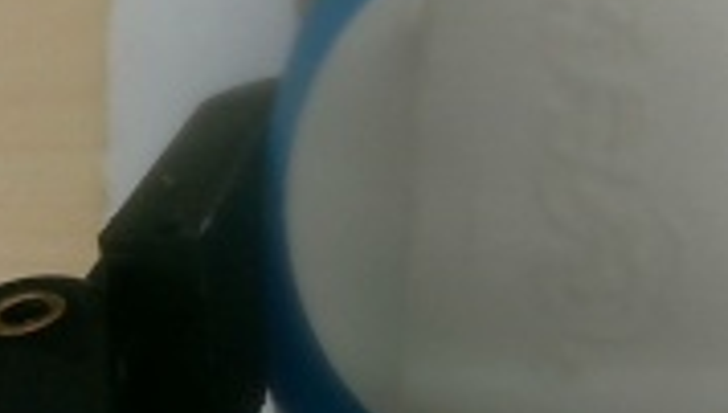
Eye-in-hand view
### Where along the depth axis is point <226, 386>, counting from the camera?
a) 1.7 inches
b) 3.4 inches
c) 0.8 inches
b

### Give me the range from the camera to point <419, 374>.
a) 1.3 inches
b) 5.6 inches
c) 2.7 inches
c

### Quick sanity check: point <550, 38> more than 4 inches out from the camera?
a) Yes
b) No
b

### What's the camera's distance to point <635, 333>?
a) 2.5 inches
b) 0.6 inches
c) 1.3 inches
a

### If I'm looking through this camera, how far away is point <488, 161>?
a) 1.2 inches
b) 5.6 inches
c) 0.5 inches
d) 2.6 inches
d

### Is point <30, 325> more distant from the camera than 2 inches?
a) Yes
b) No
a

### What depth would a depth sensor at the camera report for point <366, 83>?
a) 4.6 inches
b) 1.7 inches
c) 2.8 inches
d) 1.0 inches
c

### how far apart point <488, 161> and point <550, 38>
0.4 inches

